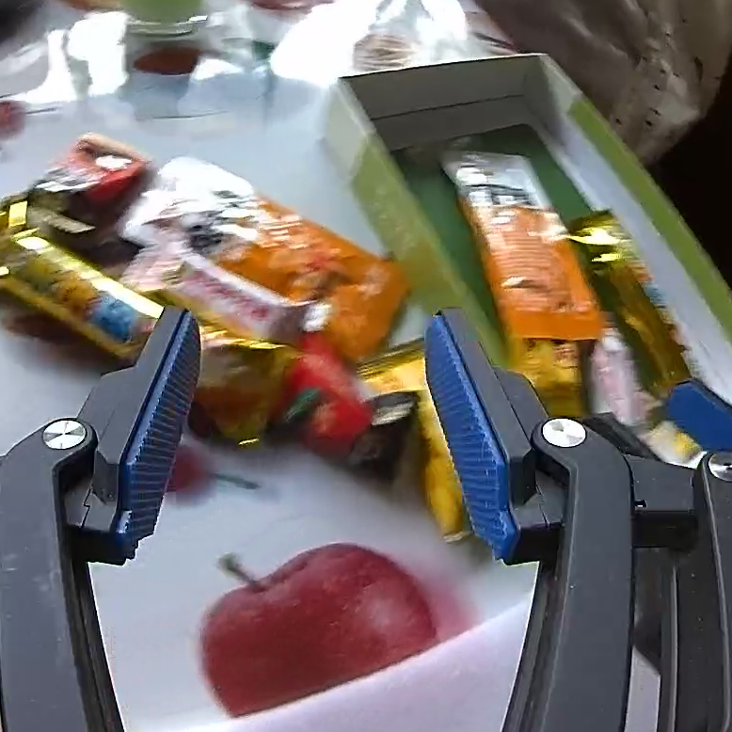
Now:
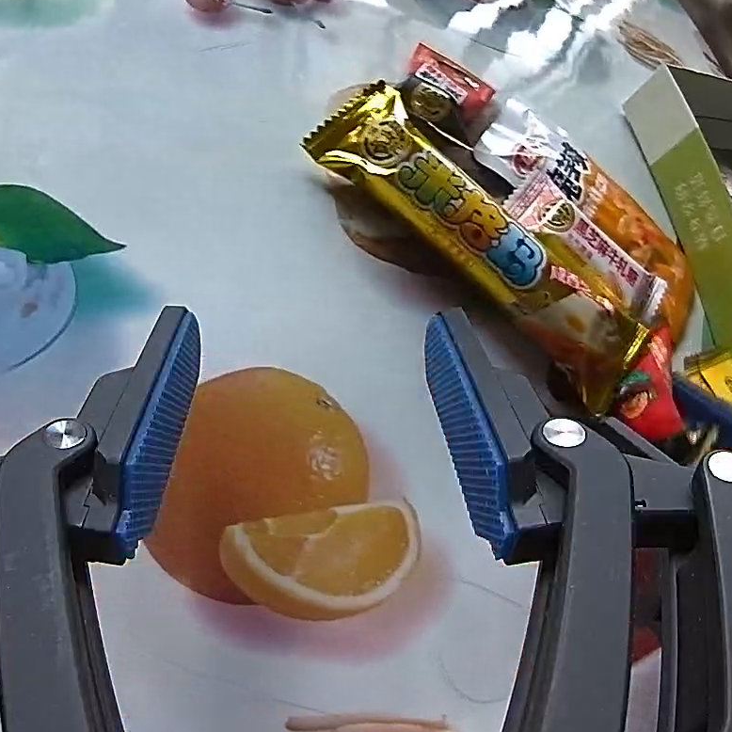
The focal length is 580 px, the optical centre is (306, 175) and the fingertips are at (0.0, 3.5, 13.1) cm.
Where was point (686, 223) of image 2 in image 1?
[387, 234]
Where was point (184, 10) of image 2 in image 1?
out of view
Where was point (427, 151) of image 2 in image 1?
[35, 246]
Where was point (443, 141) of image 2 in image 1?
[61, 231]
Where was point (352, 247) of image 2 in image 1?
out of view
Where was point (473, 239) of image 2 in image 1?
[77, 311]
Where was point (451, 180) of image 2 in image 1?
[48, 268]
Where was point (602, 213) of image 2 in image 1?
[253, 252]
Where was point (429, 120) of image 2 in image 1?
[53, 215]
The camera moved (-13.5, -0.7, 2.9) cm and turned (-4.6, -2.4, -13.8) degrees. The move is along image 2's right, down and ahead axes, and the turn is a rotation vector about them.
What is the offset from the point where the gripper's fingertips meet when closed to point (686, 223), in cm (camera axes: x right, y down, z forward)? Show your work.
Match in image 1: (387, 234)
Lens distortion: too large to triangulate
Depth by eye ≈ 22.9 cm
Right of the camera ≈ 17.8 cm
Down from the camera ≈ 2.2 cm
Offset = (right, down, depth) − fingertips = (17.8, 2.2, 22.9) − (0.0, 3.5, 13.1) = (17.8, -1.3, 9.8) cm
Between the fingers? no
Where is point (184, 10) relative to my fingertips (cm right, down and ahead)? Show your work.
Match in image 1: out of view, so can't triangulate
Depth by eye ≈ 21.1 cm
Right of the camera ≈ -4.6 cm
Down from the camera ≈ -6.3 cm
Offset = (right, down, depth) − fingertips = (-4.6, -6.3, 21.1) − (0.0, 3.5, 13.1) = (-4.6, -9.8, 8.0) cm
Between the fingers? no
